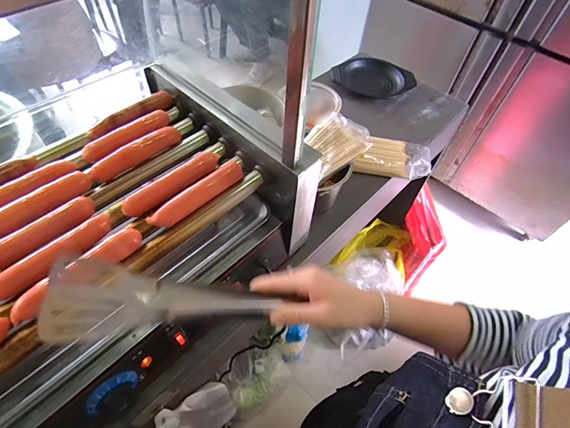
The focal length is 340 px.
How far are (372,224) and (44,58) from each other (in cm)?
151.9

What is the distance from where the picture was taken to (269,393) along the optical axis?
109.8 cm

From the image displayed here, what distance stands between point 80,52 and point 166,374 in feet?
5.370

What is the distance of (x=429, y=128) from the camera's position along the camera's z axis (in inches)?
31.84

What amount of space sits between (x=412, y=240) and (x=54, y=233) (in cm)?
107.8

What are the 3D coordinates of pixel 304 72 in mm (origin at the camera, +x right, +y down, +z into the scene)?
(18, -130, 316)

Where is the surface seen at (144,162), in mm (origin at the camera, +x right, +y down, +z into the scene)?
(-186, -67, 455)

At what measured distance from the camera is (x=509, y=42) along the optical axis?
1.194 metres

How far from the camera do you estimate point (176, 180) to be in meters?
0.422

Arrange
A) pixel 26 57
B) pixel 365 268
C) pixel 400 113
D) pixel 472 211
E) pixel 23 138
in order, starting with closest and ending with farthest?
1. pixel 23 138
2. pixel 400 113
3. pixel 365 268
4. pixel 26 57
5. pixel 472 211

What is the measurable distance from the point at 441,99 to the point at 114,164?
778mm

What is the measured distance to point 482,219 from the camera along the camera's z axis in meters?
1.723

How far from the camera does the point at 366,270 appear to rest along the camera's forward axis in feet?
3.909

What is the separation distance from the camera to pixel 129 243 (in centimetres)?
36.2

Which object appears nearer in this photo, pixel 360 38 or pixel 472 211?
pixel 360 38

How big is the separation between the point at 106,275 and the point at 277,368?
951 mm

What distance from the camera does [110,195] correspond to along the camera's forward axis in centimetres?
43.8

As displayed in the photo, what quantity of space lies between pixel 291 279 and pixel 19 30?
1661 millimetres

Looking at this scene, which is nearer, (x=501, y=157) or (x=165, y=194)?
(x=165, y=194)

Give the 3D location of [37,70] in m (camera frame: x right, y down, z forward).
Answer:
(-1.048, -0.608, 1.456)

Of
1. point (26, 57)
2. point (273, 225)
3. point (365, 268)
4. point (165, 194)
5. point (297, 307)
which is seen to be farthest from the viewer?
point (26, 57)

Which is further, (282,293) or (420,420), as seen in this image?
(282,293)

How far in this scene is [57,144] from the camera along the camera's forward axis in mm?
442
